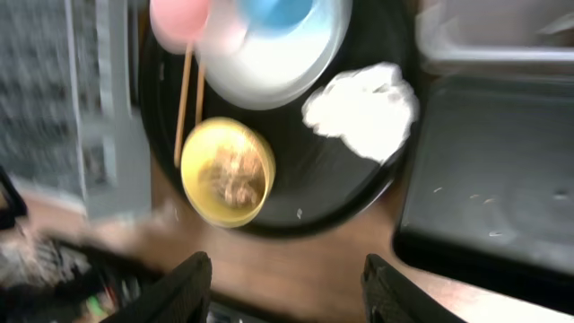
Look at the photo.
How wide is the white tissue near column 361, row 110 from the gripper's point of view in centimetres?
9.2

How wide do my fingers need to spread to hold the yellow bowl near column 220, row 131 in centimetres?
11.7

Camera distance of the white tissue near column 361, row 110 in centimetres?
28.9

